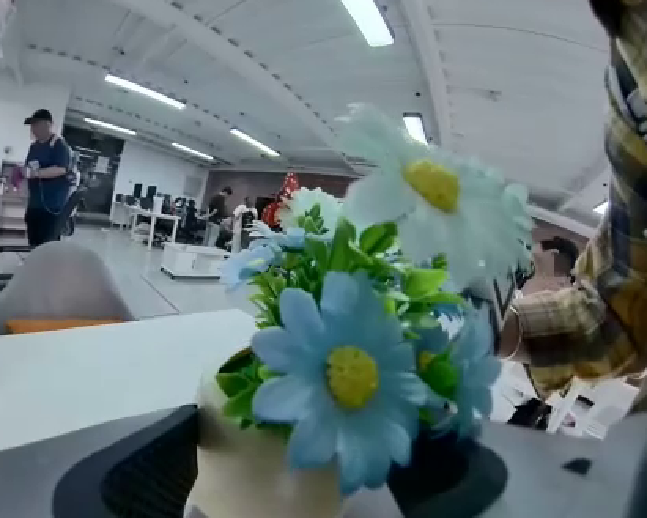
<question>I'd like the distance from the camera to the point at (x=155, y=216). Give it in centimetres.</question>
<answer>380.8 centimetres</answer>
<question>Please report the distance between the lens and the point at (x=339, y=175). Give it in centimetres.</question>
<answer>472.9 centimetres</answer>
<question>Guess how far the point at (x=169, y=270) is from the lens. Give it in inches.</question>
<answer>111.5 inches</answer>
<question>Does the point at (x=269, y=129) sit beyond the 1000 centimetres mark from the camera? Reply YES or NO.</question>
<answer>NO</answer>
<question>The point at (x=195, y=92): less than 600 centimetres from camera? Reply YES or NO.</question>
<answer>YES</answer>
